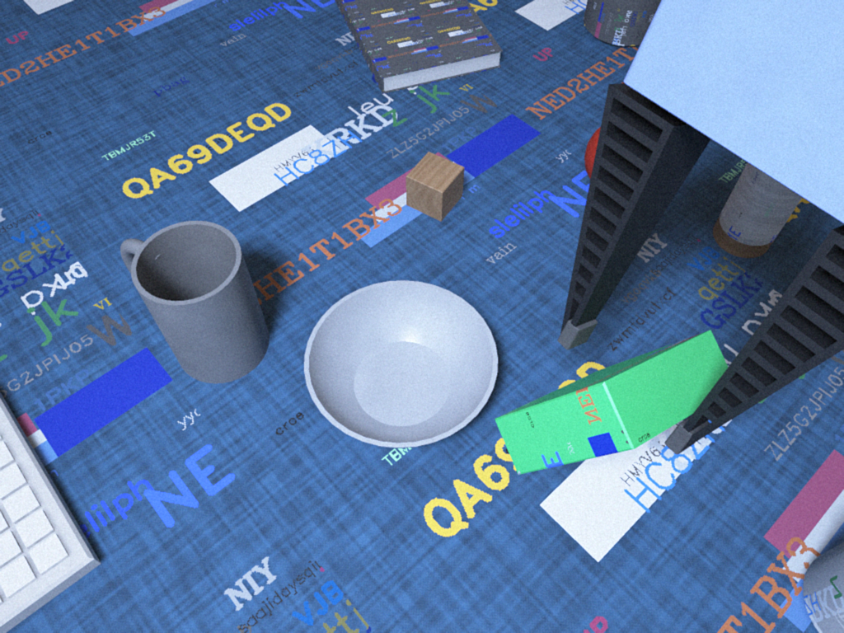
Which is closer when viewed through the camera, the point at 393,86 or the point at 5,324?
the point at 5,324

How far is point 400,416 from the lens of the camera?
44.9 centimetres

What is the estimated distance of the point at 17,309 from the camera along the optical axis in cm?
50.2

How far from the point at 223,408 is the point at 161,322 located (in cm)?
7.7

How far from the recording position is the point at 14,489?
40.7 centimetres

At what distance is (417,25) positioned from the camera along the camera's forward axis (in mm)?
675

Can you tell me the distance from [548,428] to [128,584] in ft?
0.865

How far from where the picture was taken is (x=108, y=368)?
474mm

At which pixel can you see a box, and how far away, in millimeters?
(613,406), 277 millimeters

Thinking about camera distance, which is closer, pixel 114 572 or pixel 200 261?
pixel 114 572

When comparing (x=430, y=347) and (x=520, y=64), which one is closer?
(x=430, y=347)

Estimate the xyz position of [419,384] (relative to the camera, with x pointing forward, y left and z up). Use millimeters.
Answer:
(463, 1, -46)

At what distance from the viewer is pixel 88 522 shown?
0.414 metres

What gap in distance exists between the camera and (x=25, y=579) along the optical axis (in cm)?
37.8

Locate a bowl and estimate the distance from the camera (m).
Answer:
(400, 363), 0.472 m

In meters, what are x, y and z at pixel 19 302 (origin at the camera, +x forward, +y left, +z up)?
(0.506, 0.299, 0.011)

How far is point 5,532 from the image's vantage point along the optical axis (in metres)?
0.396

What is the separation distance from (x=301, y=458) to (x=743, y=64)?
13.02 inches

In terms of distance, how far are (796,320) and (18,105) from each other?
66.9cm
